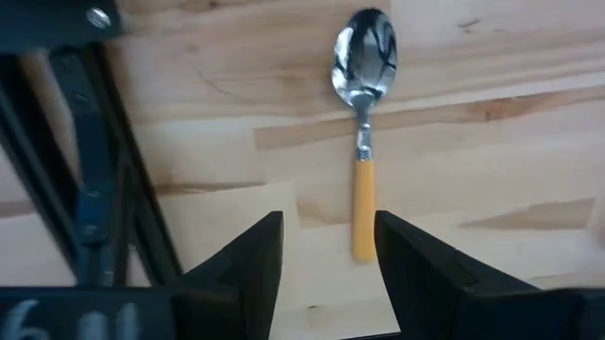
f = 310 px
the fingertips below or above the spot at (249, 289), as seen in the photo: above
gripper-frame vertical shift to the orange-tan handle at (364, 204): down 5.1 centimeters
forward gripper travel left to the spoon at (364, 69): 10.6 centimeters
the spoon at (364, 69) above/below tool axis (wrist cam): up 5.1 centimeters
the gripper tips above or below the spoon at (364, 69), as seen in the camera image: below
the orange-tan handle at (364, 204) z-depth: 24.2 centimeters
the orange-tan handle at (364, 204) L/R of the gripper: right
